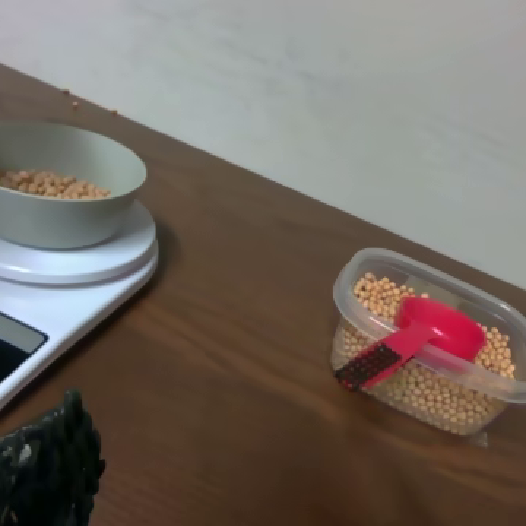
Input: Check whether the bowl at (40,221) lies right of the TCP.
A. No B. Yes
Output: A
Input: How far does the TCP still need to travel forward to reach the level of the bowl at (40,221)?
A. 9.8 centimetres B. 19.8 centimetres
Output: B
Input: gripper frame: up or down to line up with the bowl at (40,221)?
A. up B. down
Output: B
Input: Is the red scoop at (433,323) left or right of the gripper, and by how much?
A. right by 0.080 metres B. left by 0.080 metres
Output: A
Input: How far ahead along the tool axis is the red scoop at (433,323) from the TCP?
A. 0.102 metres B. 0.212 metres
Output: B
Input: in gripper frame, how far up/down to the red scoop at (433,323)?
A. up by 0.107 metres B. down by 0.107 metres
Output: B
